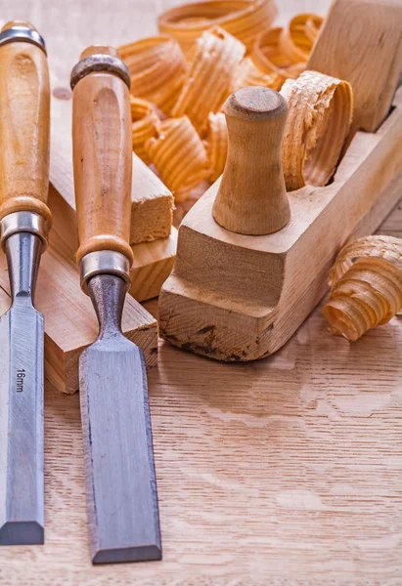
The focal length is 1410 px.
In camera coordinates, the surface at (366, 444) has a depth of 62 cm.
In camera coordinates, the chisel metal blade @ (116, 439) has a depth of 58 cm.
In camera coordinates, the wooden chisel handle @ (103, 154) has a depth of 65 cm.
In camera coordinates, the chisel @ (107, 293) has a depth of 62 cm.
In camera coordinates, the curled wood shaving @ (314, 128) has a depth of 67 cm.
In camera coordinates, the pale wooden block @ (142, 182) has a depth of 69 cm.
